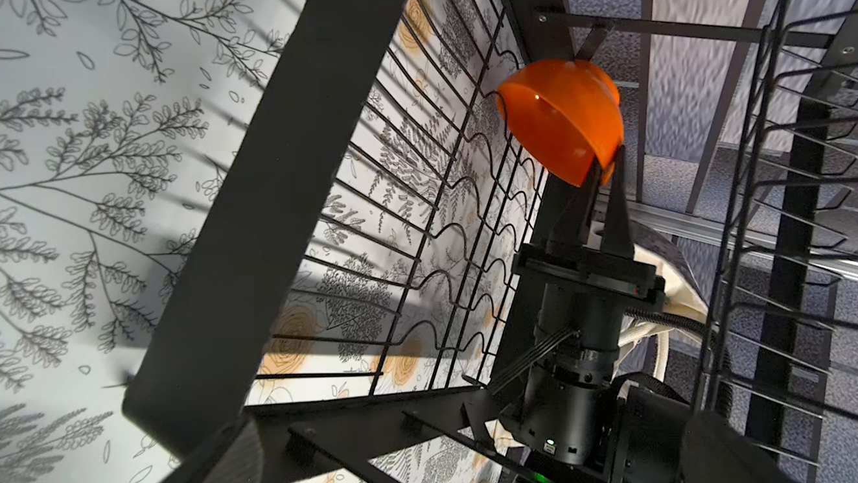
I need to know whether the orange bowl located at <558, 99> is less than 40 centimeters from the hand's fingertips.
Yes.
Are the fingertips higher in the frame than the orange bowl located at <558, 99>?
No.
